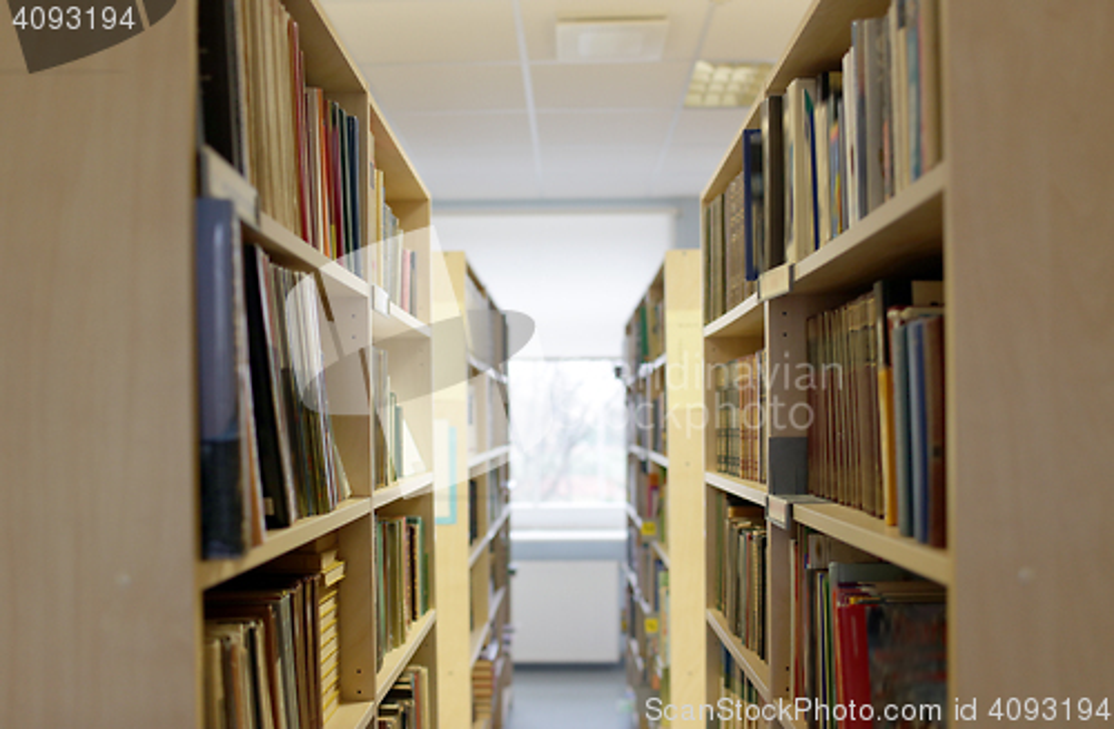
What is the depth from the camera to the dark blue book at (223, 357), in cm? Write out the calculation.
Edges: (217, 197), (223, 559)
Physical size parallel to the image plane ≈ 35.5 cm
Apparent size = sqrt((223 - 217)^2 + (559 - 197)^2) = 362 px
Focal length ≈ 800 px
Depth = focal length * physical size / apparent size = 800 * 35.5 / 362 = 78.5 cm
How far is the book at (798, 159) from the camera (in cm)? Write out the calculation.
Edges: (800, 78), (798, 261)
Physical size parallel to the image plane ≈ 29.8 cm
Apparent size = sqrt((800 - 798)^2 + (261 - 78)^2) = 183 px
Depth = focal length * physical size / apparent size = 800 * 29.8 / 183 = 130.3 cm
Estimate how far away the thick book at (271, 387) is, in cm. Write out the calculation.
Edges: (253, 244), (282, 527)
Physical size parallel to the image plane ≈ 34.1 cm
Apparent size = sqrt((282 - 253)^2 + (527 - 244)^2) = 284 px
Depth = focal length * physical size / apparent size = 800 * 34.1 / 284 = 96.1 cm
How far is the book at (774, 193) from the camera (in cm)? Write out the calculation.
Edges: (772, 95), (774, 267)
Physical size parallel to the image plane ≈ 30.1 cm
Apparent size = sqrt((774 - 772)^2 + (267 - 95)^2) = 172 px
Depth = focal length * physical size / apparent size = 800 * 30.1 / 172 = 140.0 cm
